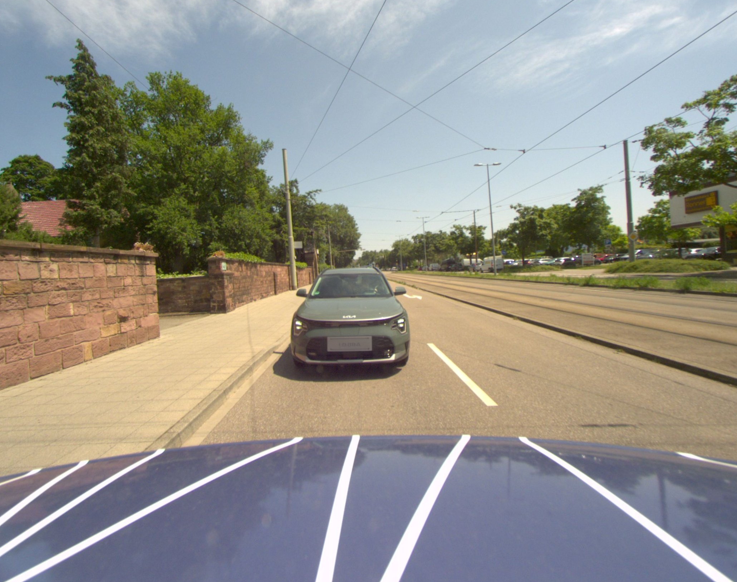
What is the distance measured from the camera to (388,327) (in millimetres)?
4583

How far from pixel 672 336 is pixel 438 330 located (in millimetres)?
4573

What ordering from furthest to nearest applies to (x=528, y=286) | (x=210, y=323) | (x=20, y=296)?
(x=528, y=286), (x=210, y=323), (x=20, y=296)

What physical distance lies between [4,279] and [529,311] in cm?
1190

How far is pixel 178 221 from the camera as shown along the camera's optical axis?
73.2ft

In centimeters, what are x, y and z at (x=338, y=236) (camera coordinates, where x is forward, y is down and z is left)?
(7368, -1259, 707)

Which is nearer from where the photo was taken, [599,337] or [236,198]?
[599,337]

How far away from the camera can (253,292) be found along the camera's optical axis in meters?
15.5

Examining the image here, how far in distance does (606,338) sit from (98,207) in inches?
688

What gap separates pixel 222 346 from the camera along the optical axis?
23.5 feet

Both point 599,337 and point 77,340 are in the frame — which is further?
point 599,337

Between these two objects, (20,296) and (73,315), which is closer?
(20,296)

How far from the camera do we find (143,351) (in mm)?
6797

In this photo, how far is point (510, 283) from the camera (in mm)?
22776

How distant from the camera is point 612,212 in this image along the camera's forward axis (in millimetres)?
41171

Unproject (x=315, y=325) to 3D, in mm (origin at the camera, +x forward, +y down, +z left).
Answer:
(4602, 473, 757)

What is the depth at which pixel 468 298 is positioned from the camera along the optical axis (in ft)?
50.7

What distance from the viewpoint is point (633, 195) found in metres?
26.1

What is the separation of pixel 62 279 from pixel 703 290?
17.2 m

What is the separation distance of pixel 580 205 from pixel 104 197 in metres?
47.2

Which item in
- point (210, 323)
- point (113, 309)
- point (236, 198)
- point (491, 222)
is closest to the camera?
point (113, 309)

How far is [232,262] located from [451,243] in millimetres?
57077

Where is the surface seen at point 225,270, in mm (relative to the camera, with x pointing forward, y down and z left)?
(12206, -803, 5476)
